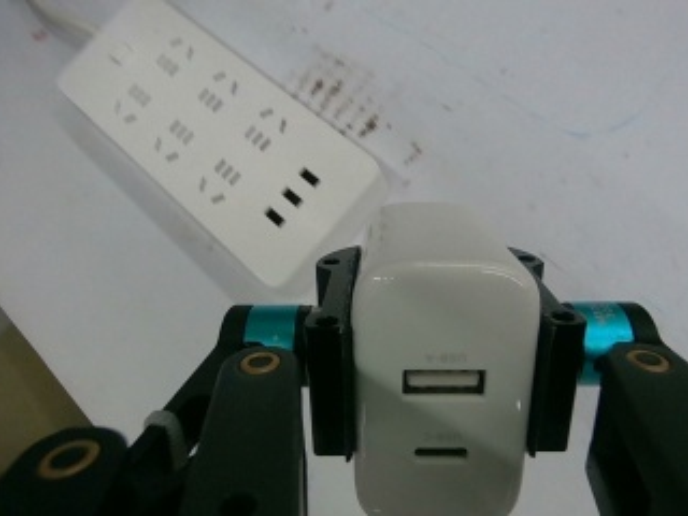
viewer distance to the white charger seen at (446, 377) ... 3.0 inches.
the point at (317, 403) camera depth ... 3.2 inches.
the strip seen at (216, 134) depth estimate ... 10.6 inches.
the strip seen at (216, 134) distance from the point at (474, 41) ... 6.4 inches.
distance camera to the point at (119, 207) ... 12.2 inches.
